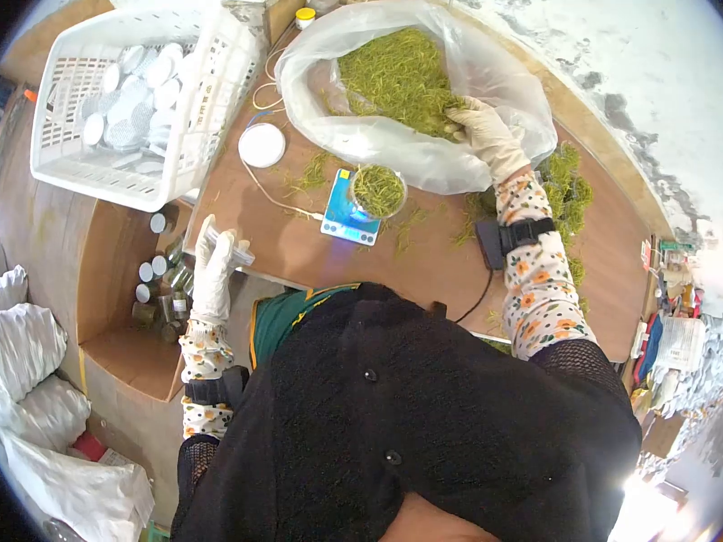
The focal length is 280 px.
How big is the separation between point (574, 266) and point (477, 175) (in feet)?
1.036

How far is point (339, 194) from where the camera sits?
0.495 m

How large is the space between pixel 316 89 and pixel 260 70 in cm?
15.1

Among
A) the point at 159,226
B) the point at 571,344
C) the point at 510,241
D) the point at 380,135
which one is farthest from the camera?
the point at 159,226

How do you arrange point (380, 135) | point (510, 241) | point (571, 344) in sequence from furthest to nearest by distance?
point (380, 135) > point (510, 241) > point (571, 344)

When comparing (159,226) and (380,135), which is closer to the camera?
(380,135)

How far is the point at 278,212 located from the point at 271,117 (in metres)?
0.196

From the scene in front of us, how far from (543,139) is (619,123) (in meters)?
0.505

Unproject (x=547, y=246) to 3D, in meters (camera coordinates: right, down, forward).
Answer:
(0.236, -0.030, 0.296)

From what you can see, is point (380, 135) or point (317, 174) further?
point (317, 174)

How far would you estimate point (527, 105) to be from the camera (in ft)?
1.568

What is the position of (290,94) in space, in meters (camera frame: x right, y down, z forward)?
(-0.129, -0.312, 0.411)

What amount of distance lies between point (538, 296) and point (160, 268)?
1319mm

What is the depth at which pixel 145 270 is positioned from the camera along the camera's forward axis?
97.9 cm

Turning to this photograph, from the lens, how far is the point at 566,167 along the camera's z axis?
486 millimetres

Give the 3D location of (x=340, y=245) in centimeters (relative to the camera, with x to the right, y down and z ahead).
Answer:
(-4.0, -4.7, 52.3)

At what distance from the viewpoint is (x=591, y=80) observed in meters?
0.419

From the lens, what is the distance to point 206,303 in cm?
32.1

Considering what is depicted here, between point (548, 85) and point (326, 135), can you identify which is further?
point (548, 85)

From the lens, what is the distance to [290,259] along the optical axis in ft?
1.673

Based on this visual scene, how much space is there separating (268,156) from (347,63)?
271 millimetres

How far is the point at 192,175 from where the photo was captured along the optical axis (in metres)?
0.424

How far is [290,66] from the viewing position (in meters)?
0.397
